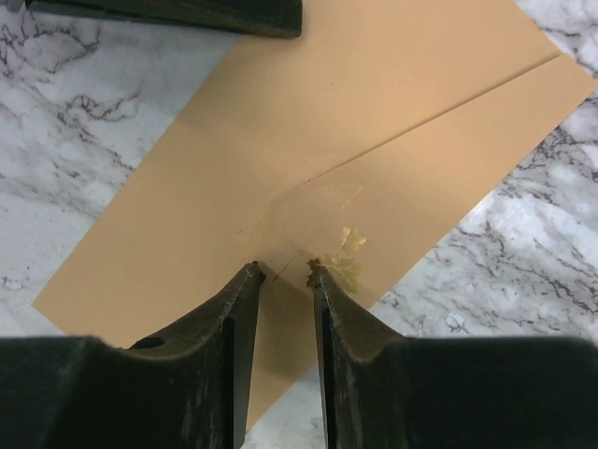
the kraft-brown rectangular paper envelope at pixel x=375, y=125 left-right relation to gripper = Right
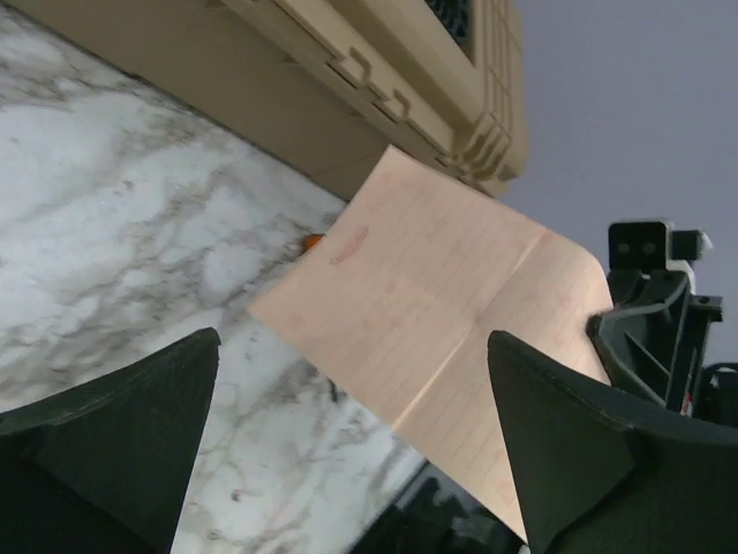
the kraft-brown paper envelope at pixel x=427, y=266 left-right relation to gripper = Right
